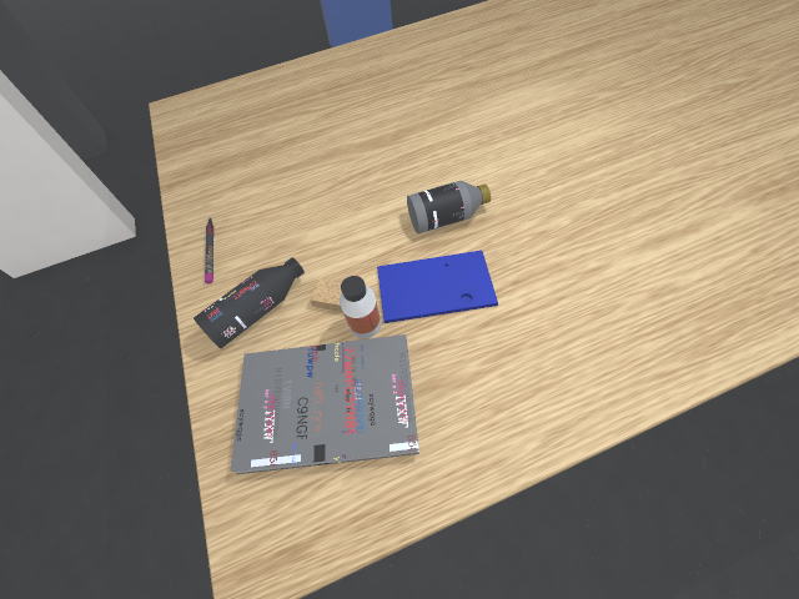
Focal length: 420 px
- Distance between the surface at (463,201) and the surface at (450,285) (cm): 13.2
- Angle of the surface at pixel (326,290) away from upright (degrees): 90
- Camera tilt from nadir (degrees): 32
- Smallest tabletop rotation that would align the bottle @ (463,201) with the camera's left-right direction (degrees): 17
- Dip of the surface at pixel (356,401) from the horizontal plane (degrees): 0
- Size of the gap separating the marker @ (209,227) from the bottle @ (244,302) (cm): 6.9
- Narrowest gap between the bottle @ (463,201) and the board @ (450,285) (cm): 4.5
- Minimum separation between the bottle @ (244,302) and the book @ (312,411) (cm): 3.0
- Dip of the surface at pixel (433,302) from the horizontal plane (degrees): 0
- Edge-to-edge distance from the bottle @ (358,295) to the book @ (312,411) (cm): 1.0
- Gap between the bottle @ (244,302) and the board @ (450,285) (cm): 10.8
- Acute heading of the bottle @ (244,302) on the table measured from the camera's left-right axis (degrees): 44
